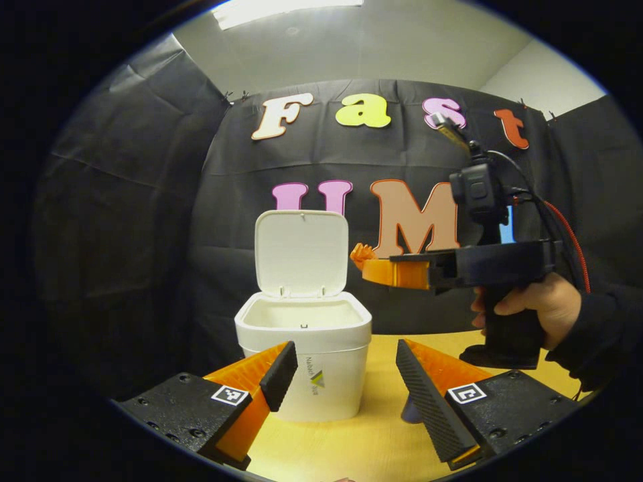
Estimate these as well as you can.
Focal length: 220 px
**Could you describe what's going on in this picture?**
A white bin with its lid open stands on a yellowish table, with black and orange gripper jaws in the foreground. On the right, a hand holds another black and orange gripper device near the bin. Big colourful letters decorate the black backdrop behind.

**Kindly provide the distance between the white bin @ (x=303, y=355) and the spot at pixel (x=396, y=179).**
65.6 cm

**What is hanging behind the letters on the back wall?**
Black sheeting

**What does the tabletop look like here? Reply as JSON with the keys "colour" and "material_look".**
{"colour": "yellowish tan", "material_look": "smooth, like light wood"}

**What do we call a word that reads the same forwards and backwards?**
It's called a palindrome, and "level" is one example.

